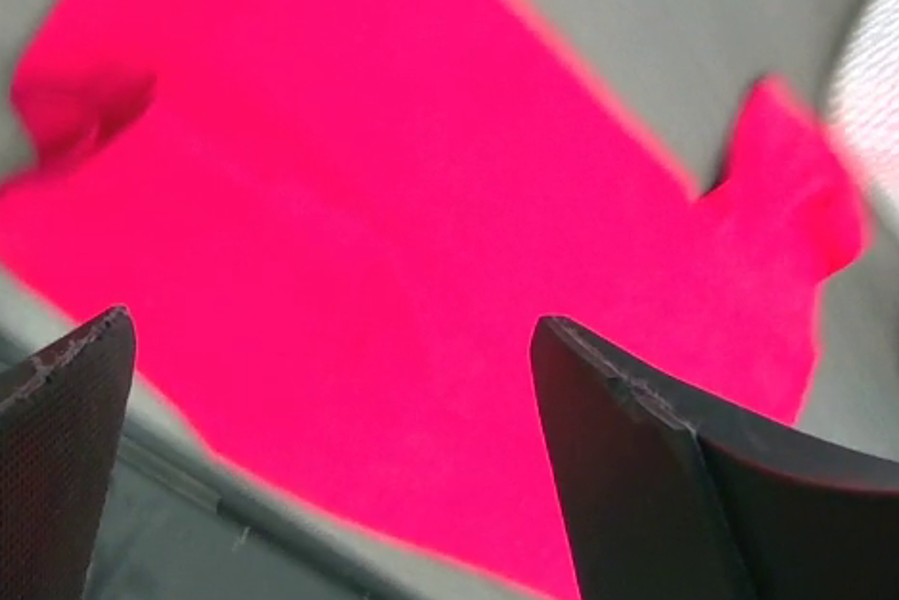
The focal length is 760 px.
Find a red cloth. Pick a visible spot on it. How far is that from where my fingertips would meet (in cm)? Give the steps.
Where the fingertips would meet: pixel (339, 326), depth ≈ 14.9 cm
Red cloth: pixel (336, 163), depth ≈ 38.4 cm
Ahead = object depth - fingertip depth = 38.4 - 14.9 = 23.5 cm
Right of the fingertips ≈ -0.7 cm
Down from the fingertips ≈ -5.4 cm
Straight-line distance = √(ahead² + right² + down²) = √(23.5² + (-0.7)² + (-5.4)²) = 24.1 cm
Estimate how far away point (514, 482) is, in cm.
50.1
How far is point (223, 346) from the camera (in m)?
0.380
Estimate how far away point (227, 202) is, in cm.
36.1
